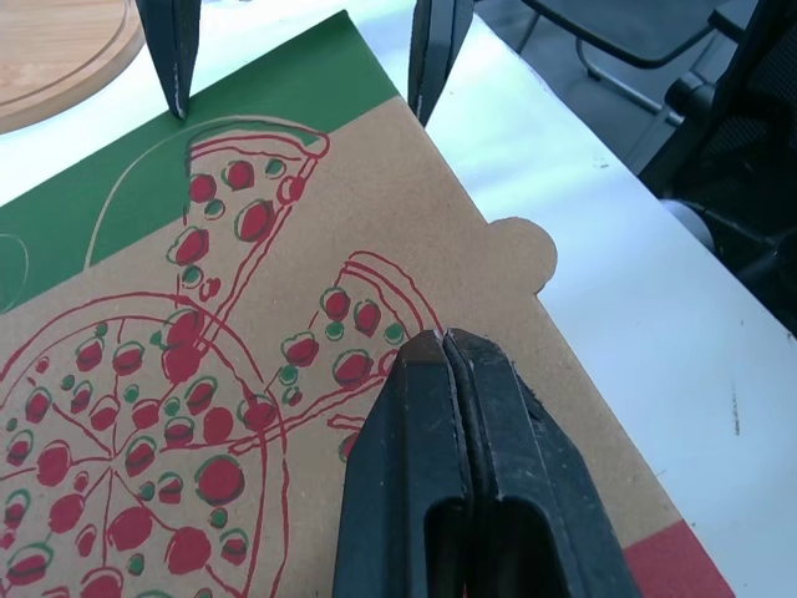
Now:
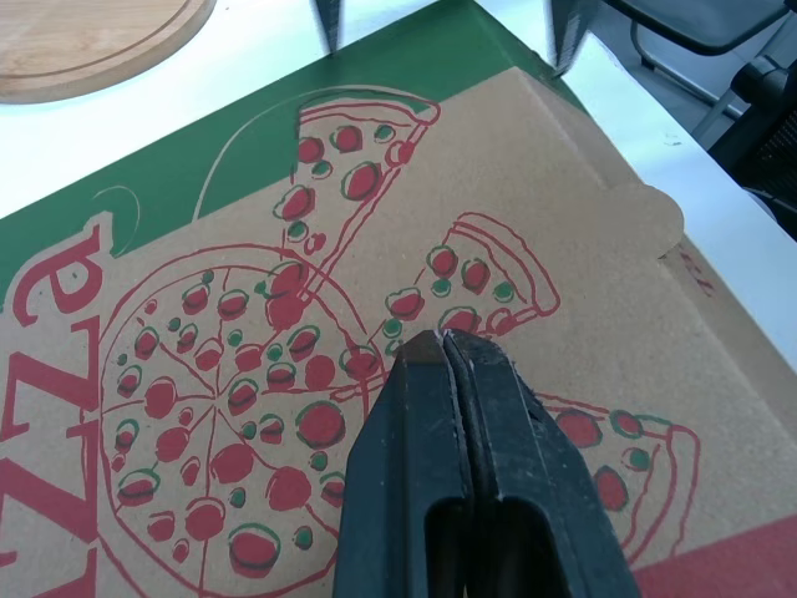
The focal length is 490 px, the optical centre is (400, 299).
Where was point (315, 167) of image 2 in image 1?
[208, 206]
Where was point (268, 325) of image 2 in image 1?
[165, 378]
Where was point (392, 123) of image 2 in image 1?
[283, 157]
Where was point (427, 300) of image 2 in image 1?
[321, 345]
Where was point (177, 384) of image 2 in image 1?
[71, 447]
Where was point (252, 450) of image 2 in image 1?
[150, 512]
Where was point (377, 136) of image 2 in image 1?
[269, 171]
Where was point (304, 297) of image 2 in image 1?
[201, 346]
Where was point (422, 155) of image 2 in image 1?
[313, 191]
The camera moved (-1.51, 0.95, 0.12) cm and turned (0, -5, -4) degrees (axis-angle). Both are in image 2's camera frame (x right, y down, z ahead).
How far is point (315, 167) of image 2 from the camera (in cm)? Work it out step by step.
Same point in image 1: (208, 206)
Lens distortion: small
Without the rotation = (208, 206) rotated by (0, 5, 4) degrees = (262, 197)
Shift in x = 262 - 315 = -53 px
Pixels from centre = 262 - 400 = -138 px
Depth = (focal length * move right - pixels from centre * move ahead) / shift = (490 * (-1.51) - (-138) * 0.12) / (-53) = (-739.9 - (-16.56)) / (-53) = -723.34 / (-53) = 13.6 cm
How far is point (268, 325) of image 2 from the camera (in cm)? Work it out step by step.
Same point in image 1: (165, 378)
Lens distortion: small
Without the rotation = (165, 378) rotated by (0, 5, 4) degrees = (211, 361)
Shift in x = 211 - 268 = -57 px
Pixels from centre = 211 - 400 = -189 px
Depth = (focal length * move right - pixels from centre * move ahead) / shift = (490 * (-1.51) - (-189) * 0.12) / (-57) = (-739.9 - (-22.68)) / (-57) = -717.22 / (-57) = 12.6 cm
